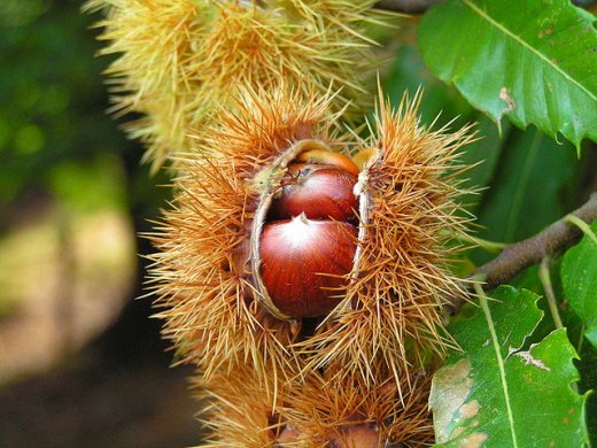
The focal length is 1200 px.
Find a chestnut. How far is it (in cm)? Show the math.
Pixel: (307, 263)
Edges: (288, 315), (322, 221)
Span in the image = √((322 - 288)² + (315 - 221)²) = 100 px
Actual span ≈ 2.5 cm
Distance = focal length × actual span / span in the image = 1200 × 2.5 / 100 = 30.0 cm
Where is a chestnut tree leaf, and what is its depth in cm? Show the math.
Pixel: (508, 381)
Edges: (493, 293), (520, 447)
Span in the image = √((520 - 493)² + (447 - 293)²) = 156 px
Actual span ≈ 3.9 cm
Distance = focal length × actual span / span in the image = 1200 × 3.9 / 156 = 30.0 cm
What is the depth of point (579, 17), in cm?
32.8
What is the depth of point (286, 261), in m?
0.303
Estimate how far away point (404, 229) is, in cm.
29.8
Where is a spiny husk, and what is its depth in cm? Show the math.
Pixel: (224, 239)
Edges: (203, 372), (261, 92)
Span in the image = √((261 - 203)² + (372 - 92)²) = 286 px
Actual span ≈ 7.5 cm
Distance = focal length × actual span / span in the image = 1200 × 7.5 / 286 = 31.5 cm
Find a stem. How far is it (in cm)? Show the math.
Pixel: (549, 291)
Edges: (542, 260), (558, 329)
Span in the image = √((558 - 542)² + (329 - 260)²) = 71 px
Actual span ≈ 1.9 cm
Distance = focal length × actual span / span in the image = 1200 × 1.9 / 71 = 32.1 cm
